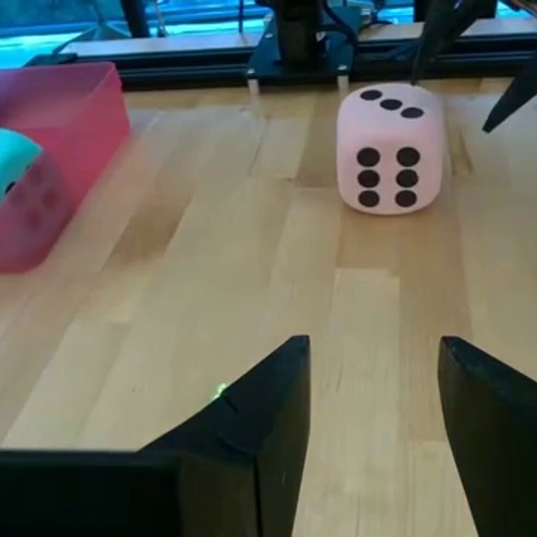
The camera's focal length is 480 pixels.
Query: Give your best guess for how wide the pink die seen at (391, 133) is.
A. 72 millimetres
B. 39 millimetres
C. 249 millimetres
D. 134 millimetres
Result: A
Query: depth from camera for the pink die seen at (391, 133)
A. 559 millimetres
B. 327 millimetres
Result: B
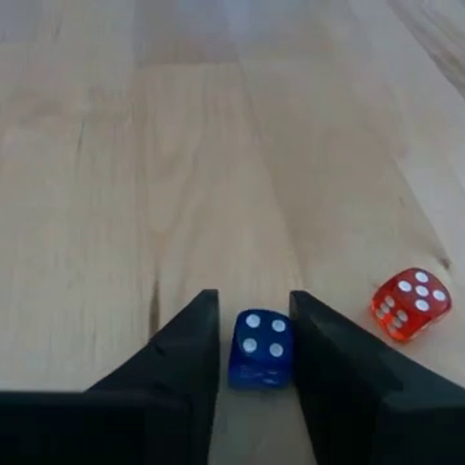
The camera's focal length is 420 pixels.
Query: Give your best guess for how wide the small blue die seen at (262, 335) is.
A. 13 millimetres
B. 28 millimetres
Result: A
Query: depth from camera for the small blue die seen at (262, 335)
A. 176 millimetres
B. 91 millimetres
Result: B
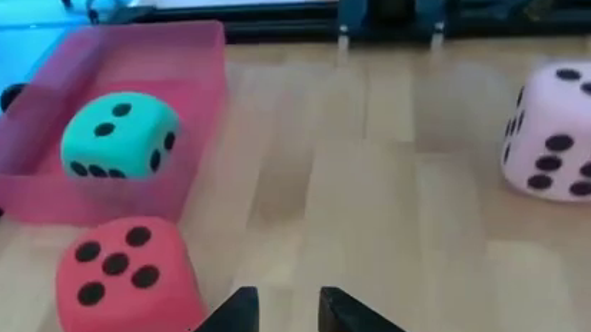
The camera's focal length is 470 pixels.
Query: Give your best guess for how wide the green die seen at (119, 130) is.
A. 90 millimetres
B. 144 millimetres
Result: A
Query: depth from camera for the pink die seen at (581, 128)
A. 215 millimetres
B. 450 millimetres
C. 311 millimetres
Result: C
